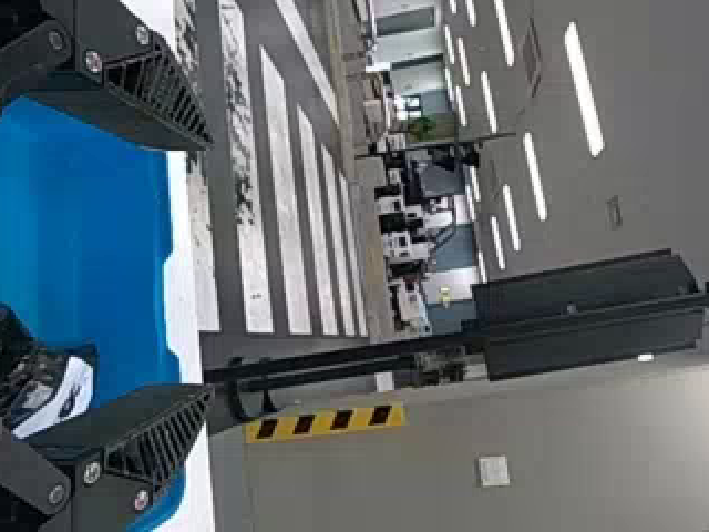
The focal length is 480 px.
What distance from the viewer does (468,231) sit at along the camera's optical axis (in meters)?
7.804

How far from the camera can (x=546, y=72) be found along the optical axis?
5316 mm

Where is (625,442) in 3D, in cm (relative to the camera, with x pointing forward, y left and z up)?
(206.7, -121.0, -78.7)

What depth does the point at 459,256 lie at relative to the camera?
7788 mm

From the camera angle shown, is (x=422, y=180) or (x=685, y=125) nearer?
(x=685, y=125)

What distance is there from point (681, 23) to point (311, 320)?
3.197 m

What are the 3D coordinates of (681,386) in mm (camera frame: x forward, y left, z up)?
(2047, -1455, -540)

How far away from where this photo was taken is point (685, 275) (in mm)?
1518

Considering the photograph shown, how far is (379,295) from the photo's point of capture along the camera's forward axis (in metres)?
7.429

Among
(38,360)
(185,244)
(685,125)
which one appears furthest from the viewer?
(685,125)

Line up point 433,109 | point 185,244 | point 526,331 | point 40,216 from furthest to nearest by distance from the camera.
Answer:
point 433,109 → point 526,331 → point 185,244 → point 40,216

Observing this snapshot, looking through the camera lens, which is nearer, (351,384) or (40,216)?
(40,216)

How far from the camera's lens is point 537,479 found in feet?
6.965

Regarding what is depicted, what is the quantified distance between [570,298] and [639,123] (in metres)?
2.597

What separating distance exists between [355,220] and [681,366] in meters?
5.301

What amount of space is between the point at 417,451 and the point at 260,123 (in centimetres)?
240.1

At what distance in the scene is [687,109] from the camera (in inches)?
110.04

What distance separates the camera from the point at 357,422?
2324 millimetres

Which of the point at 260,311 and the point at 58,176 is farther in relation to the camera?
the point at 260,311

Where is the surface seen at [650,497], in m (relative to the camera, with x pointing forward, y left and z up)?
(2.019, -1.294, -1.015)

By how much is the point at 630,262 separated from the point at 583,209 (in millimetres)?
3617

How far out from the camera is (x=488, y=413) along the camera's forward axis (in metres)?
2.204

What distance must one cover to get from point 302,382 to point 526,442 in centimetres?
110.0
